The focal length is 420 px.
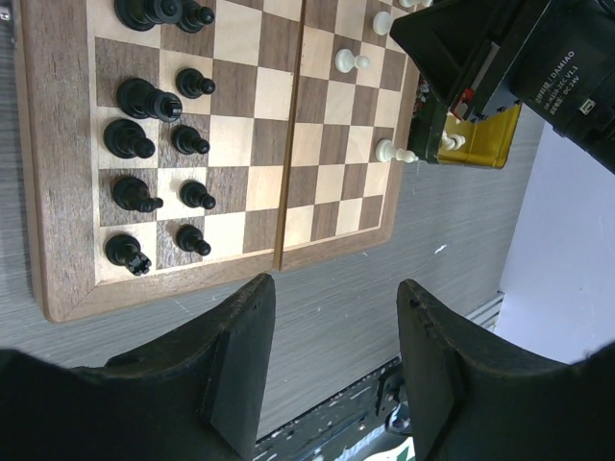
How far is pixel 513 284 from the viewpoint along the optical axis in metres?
0.788

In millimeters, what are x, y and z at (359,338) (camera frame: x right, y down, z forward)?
(63, 128, 486)

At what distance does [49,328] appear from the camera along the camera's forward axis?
0.248 metres

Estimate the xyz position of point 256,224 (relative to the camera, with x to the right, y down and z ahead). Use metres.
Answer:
(-0.035, -0.004, 0.292)

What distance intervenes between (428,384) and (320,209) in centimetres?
24.9

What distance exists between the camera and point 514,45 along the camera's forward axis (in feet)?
0.645

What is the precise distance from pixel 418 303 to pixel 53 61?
187 mm

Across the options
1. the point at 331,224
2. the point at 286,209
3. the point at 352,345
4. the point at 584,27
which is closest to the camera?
the point at 584,27

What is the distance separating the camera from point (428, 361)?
0.087 m

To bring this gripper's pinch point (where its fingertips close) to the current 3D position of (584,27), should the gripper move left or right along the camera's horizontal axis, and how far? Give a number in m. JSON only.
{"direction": "right", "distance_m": 0.122}

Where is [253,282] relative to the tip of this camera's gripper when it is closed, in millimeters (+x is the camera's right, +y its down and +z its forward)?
(-27, -2, -15)

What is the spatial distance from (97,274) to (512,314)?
788mm

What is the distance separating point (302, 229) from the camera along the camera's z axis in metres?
0.323

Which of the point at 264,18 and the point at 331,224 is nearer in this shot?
the point at 264,18

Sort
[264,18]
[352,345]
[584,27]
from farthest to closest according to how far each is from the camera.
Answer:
1. [352,345]
2. [264,18]
3. [584,27]

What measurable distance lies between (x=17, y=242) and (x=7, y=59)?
0.291 ft

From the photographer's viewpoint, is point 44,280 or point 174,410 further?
point 44,280

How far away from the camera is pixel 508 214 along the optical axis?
0.704 meters

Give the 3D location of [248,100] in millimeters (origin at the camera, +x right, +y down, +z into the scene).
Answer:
(-35, -79, 257)

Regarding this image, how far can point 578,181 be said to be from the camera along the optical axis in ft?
2.207

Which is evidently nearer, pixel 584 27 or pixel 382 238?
pixel 584 27

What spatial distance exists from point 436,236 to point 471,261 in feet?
0.485

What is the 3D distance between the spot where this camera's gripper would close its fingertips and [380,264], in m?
0.326

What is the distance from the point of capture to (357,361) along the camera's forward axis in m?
0.501

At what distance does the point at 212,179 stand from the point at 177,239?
0.138 feet

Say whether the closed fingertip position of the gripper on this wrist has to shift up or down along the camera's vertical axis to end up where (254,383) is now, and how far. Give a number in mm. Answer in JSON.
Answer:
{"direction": "down", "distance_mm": 22}

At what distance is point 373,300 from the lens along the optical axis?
480mm
